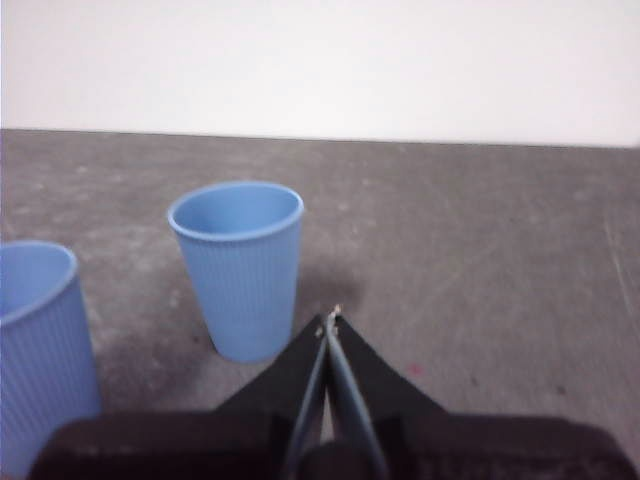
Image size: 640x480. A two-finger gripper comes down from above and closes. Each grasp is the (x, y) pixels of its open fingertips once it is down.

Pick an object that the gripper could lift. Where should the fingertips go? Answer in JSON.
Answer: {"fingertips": [[171, 257], [309, 237]]}

